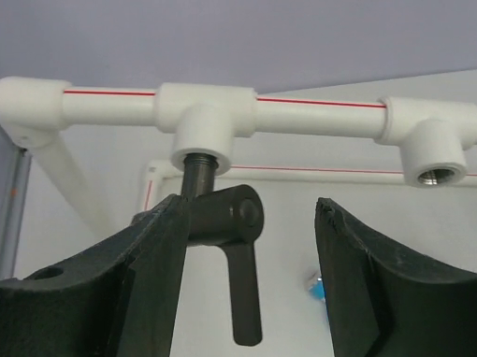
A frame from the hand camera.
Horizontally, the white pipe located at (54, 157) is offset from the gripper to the left.
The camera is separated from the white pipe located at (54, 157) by 0.279 m.
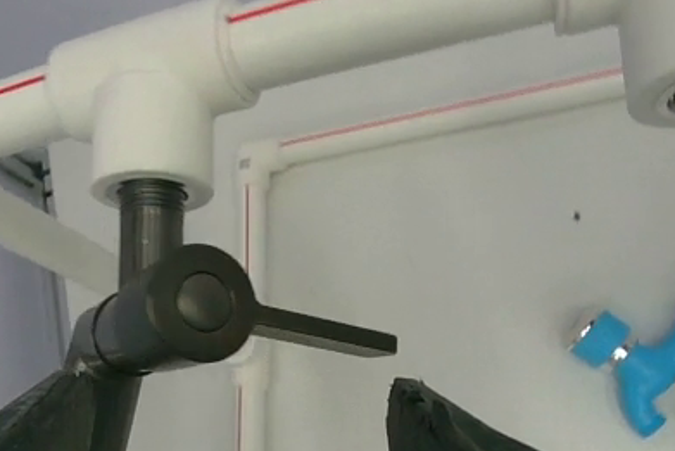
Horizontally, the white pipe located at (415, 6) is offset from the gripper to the right.
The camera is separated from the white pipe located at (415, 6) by 0.172 m.
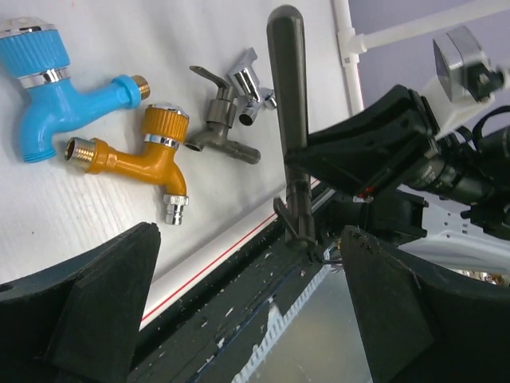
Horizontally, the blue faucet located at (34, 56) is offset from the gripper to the left.
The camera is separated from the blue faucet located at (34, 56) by 0.192 m.
